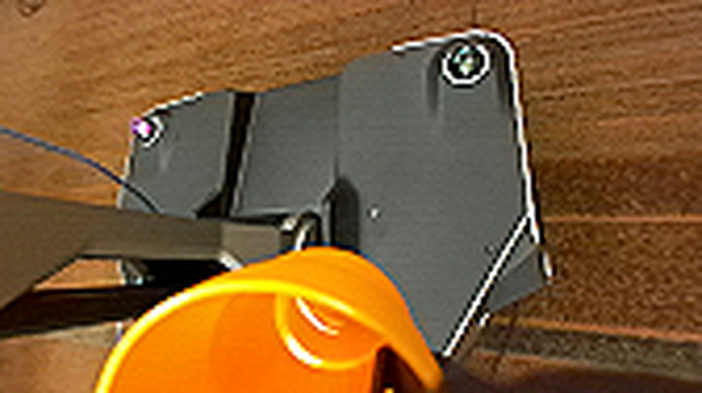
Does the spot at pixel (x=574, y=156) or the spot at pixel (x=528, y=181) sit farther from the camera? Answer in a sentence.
I think the spot at pixel (x=574, y=156).

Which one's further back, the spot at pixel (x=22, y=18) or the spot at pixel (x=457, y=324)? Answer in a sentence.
The spot at pixel (x=22, y=18) is further.

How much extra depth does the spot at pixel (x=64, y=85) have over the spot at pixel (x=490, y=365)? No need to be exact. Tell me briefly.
By about 608 mm.

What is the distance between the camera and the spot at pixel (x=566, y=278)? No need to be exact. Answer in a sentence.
That's 636 mm.

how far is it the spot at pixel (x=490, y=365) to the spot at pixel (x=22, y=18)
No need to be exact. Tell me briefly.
About 1971 mm, straight-line.

